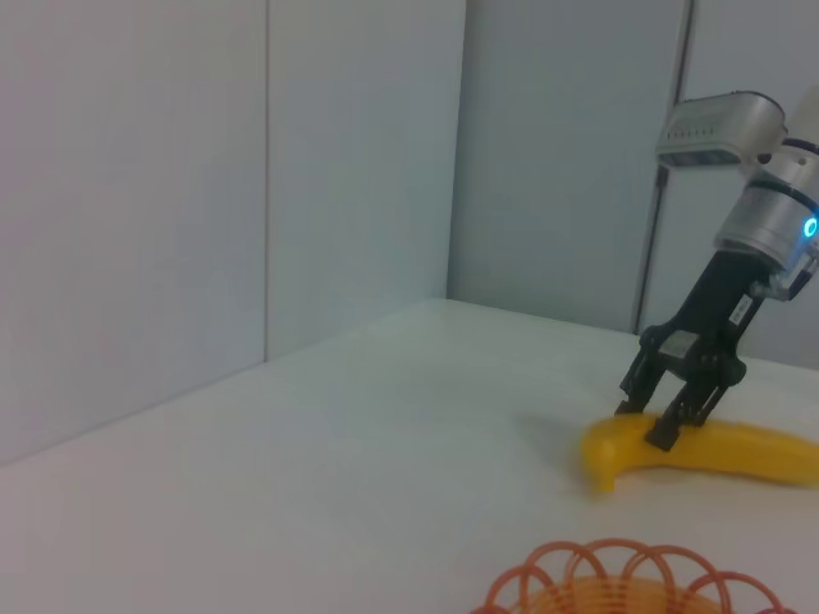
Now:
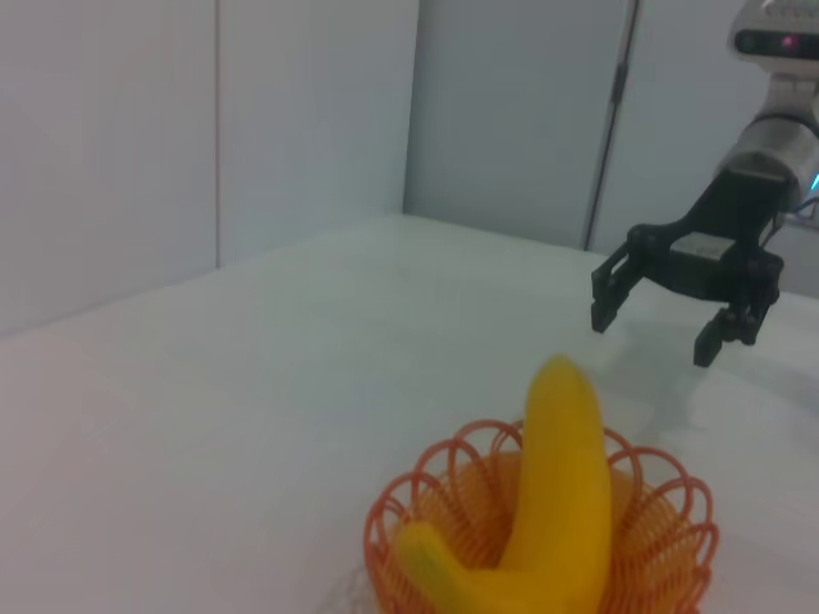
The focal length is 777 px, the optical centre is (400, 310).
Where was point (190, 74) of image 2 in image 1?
[240, 176]
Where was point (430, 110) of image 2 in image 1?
[472, 197]
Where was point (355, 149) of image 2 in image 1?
[398, 237]
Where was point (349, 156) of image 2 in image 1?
[394, 245]
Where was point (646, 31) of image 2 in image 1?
hidden
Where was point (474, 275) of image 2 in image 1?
[523, 364]
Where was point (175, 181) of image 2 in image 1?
[225, 279]
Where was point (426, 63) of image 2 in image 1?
[467, 151]
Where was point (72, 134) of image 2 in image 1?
[127, 240]
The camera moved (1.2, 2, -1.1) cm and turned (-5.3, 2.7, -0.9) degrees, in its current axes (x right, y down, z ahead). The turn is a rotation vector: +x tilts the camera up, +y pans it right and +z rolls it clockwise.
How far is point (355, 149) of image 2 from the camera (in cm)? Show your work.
In image 1: (398, 237)
Lens distortion: small
Without the rotation = (398, 237) rotated by (5.3, -2.7, 0.9) degrees = (363, 163)
Parallax in y = 163 - 149 = 14 px
Pixels from centre = 163 - 310 = -147 px
Depth = (focal length × move down - pixels from centre × move ahead) / parallax = (777 × 2 - (-147) × (-1.1)) / 14 = (1554 - 161.7) / 14 = 1392.3 / 14 = 99.5 cm
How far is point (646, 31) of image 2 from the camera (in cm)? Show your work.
In image 1: hidden, so can't triangulate
Depth by eye ≈ 95.4 cm
